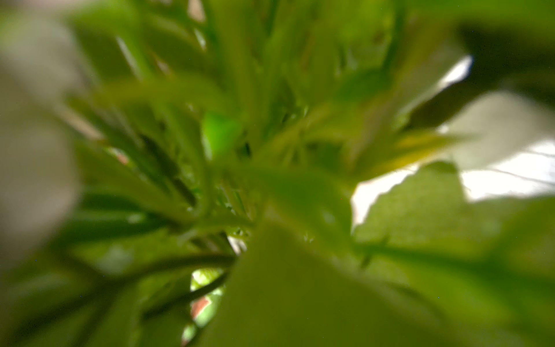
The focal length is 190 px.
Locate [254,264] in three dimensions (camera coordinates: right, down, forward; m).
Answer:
(-0.003, 0.026, 0.057)

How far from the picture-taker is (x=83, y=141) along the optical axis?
0.10m

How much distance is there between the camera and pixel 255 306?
0.165 feet

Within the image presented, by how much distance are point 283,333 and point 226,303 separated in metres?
0.02

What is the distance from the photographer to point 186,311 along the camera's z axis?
3.98 inches

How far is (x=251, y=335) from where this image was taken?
4.7 centimetres

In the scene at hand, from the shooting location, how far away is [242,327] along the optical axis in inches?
1.87

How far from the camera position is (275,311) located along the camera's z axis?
0.05m

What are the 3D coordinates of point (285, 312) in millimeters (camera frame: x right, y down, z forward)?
(5, 34, 50)

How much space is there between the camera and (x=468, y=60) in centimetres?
9.3

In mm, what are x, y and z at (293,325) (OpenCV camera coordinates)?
(7, 36, 48)

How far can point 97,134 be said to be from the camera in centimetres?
10.5

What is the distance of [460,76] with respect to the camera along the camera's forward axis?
0.10 meters
